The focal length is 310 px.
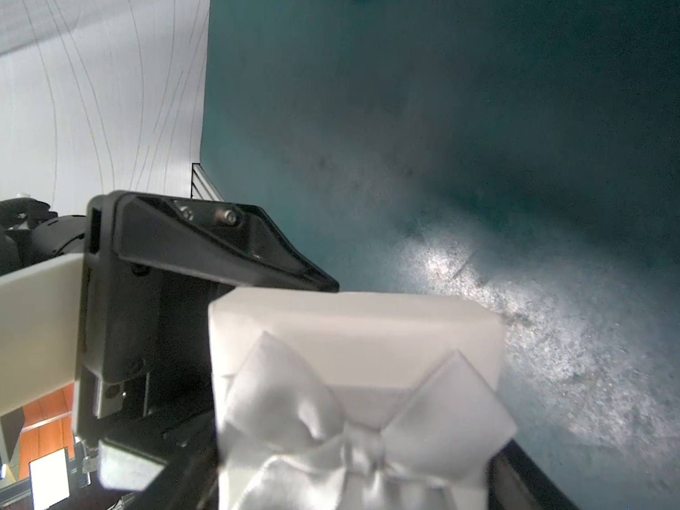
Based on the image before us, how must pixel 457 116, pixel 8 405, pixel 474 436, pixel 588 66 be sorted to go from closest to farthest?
pixel 474 436
pixel 8 405
pixel 588 66
pixel 457 116

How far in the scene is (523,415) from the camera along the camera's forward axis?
0.200 meters

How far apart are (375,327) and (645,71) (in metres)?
0.179

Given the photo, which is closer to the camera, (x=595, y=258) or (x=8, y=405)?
(x=8, y=405)

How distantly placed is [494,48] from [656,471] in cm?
23.2

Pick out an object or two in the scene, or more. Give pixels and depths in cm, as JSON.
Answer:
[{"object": "lid", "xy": [347, 329], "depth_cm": 7.2}]

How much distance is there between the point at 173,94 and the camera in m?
0.567

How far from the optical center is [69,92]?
1.596 feet

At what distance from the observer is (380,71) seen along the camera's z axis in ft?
0.838

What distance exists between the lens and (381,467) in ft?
0.227

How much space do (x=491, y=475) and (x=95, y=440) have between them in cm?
15.0

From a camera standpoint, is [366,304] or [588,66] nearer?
[366,304]

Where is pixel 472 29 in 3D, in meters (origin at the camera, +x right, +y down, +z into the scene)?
(0.087, -0.138, 0.196)

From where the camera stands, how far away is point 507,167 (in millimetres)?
190

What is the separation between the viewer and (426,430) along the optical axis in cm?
6.8

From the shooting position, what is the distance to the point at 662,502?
15.5 centimetres

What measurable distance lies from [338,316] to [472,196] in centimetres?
17.1

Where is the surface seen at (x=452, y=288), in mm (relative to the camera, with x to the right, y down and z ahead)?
(84, 23, 228)
